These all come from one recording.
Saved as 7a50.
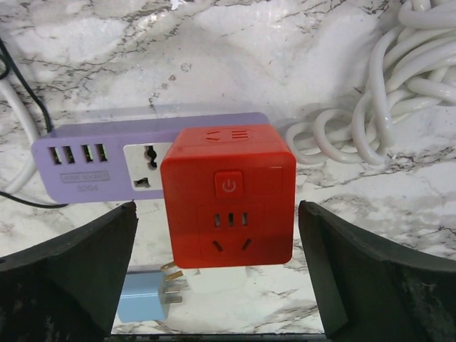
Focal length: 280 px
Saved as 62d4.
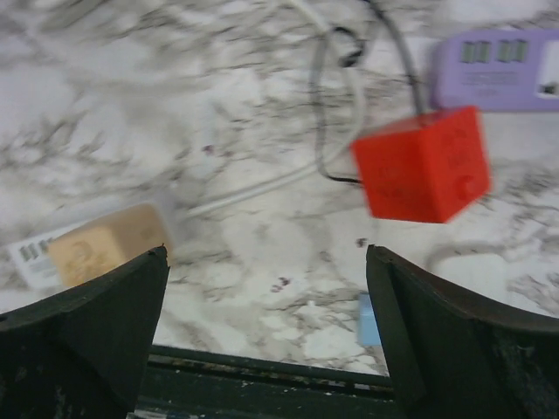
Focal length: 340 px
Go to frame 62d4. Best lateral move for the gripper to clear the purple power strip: left.
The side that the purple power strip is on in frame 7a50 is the left.
